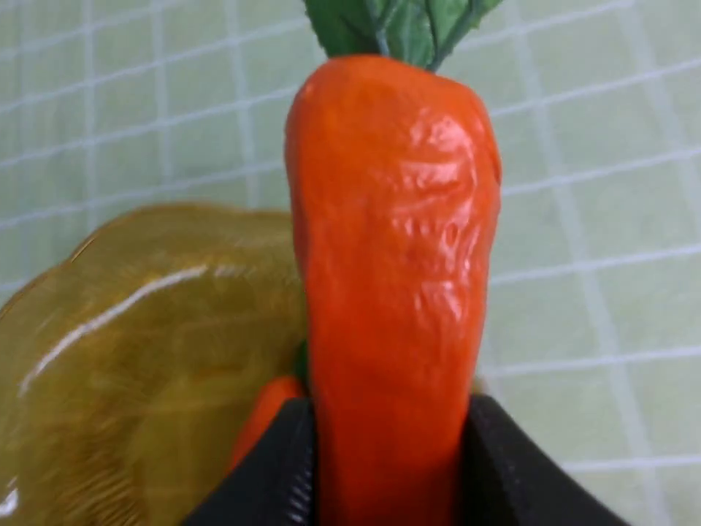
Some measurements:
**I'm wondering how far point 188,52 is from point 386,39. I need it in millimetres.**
286 mm

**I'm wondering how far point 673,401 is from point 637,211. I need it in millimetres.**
76 mm

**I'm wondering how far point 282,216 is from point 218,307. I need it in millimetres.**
56 mm

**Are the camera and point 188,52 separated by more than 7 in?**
yep

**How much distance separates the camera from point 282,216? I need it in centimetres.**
27.9 cm

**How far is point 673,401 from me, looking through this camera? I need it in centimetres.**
24.4 cm

